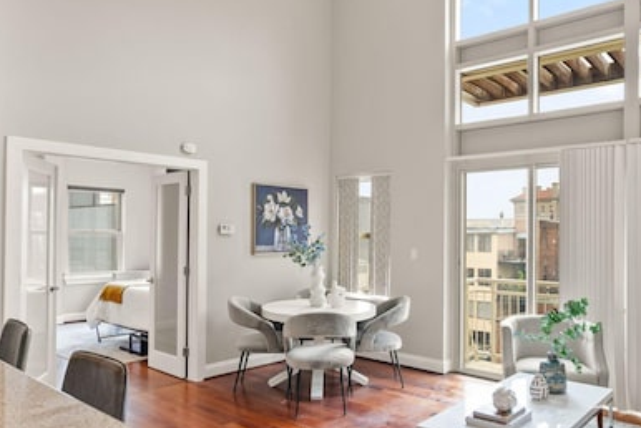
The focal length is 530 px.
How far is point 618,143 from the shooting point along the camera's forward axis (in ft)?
13.6

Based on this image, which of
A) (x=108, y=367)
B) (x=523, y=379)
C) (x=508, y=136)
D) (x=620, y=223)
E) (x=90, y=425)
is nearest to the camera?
(x=90, y=425)

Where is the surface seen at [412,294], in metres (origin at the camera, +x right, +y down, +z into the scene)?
(1.01, 0.87, 5.67)

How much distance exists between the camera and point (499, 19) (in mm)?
5141

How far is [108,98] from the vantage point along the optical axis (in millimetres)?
4783

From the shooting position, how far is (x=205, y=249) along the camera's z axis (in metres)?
5.44

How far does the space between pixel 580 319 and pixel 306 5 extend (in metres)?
4.61

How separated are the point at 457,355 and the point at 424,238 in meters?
1.27

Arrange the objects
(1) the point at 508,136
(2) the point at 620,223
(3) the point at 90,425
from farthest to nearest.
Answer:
(1) the point at 508,136
(2) the point at 620,223
(3) the point at 90,425

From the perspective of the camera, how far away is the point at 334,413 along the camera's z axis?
4.31 m

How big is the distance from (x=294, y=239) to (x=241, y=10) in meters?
2.57

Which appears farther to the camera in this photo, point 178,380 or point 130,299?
point 130,299

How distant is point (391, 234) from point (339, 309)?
1.29 m

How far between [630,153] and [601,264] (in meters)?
0.97

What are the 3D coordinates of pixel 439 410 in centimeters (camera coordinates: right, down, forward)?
(99, 161, 433)

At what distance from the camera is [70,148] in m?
4.53

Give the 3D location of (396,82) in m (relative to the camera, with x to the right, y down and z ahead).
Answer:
(0.86, -1.49, 5.81)

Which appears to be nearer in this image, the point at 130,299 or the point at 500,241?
the point at 500,241

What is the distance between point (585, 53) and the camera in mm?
4506

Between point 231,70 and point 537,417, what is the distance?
4389 millimetres

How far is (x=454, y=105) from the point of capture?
541cm

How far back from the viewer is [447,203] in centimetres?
536
